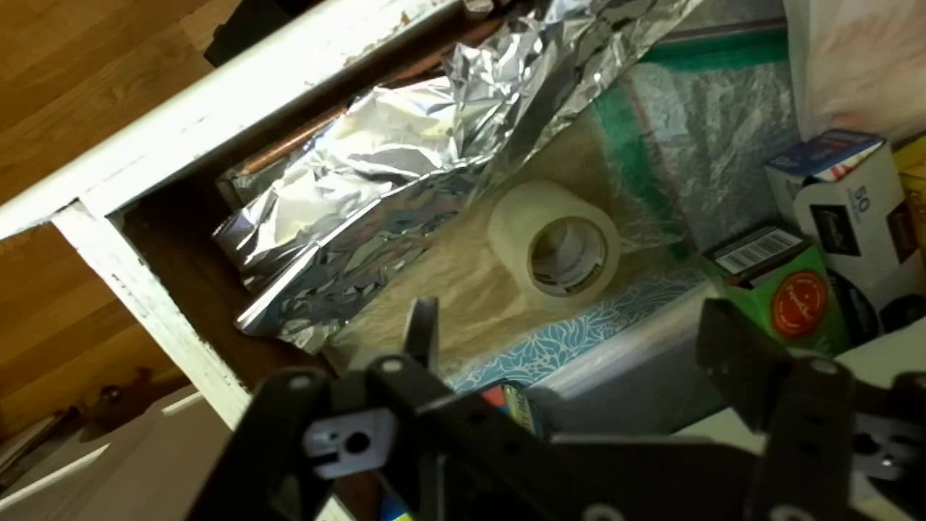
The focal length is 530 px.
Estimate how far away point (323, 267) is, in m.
0.282
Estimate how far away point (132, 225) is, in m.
0.233
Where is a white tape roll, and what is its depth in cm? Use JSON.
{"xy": [529, 241], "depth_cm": 26.7}
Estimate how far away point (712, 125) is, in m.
0.298
